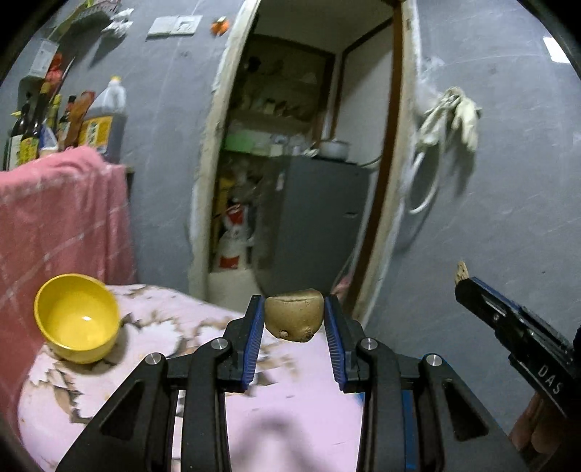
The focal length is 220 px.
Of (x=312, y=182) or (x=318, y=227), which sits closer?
(x=312, y=182)

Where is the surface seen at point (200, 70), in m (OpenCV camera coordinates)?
(-0.274, -0.523, 0.474)

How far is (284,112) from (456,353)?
2.053 m

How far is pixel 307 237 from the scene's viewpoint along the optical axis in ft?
3.836

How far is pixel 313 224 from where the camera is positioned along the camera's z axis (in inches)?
45.50

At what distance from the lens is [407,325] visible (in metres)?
0.830

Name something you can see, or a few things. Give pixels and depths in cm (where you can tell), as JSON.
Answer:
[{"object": "pink checked cloth", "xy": [61, 217]}, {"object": "grey cabinet", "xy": [319, 221], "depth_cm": 116.1}, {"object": "open doorway", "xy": [301, 145], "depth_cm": 188.7}, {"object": "pink worktop", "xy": [309, 367], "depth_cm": 30.3}, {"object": "yellow bowl", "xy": [78, 319]}]

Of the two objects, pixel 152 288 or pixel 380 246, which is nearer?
pixel 152 288

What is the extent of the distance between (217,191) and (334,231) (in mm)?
830

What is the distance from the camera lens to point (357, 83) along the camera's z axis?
1318 mm

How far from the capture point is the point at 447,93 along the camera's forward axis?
1.762ft

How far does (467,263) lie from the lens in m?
0.590

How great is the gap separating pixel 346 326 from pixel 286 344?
27.7cm

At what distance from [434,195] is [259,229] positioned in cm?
104.8

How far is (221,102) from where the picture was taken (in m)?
0.543

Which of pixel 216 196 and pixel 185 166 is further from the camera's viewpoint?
pixel 216 196

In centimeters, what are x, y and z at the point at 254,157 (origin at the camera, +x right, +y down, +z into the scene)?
(-29.8, -69.3, 167.3)

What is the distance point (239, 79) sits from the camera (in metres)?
1.494
